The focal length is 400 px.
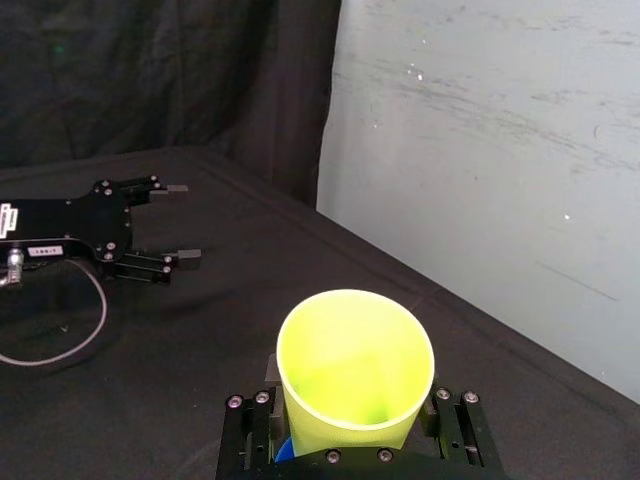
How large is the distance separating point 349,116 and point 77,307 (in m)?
0.661

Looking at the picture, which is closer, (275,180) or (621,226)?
(621,226)

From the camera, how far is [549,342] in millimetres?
662

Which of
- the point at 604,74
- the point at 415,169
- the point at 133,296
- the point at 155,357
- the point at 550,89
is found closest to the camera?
the point at 155,357

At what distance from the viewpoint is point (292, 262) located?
0.486 meters

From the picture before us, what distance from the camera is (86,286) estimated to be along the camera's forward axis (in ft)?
1.328

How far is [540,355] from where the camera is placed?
39.0cm

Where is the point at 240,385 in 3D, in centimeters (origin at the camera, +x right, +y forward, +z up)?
(-6.9, 32.6, -11.6)

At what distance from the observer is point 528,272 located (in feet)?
2.143

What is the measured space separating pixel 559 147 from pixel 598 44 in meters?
0.134

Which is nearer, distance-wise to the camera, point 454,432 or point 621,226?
point 454,432

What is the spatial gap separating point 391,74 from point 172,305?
59.6 cm

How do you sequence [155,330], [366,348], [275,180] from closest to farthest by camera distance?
[366,348] → [155,330] → [275,180]

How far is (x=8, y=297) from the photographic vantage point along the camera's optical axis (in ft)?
1.239

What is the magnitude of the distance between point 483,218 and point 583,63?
0.871 feet

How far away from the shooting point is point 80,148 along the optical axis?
670mm

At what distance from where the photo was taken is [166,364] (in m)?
0.335

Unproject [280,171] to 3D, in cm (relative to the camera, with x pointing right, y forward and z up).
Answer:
(-9.6, 86.5, 16.4)

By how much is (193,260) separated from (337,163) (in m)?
0.655

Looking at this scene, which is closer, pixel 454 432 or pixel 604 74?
pixel 454 432

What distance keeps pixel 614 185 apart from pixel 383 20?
0.486 metres

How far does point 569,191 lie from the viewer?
57.3 cm

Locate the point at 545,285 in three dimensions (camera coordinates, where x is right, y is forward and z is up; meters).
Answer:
(0.361, 0.638, -0.064)
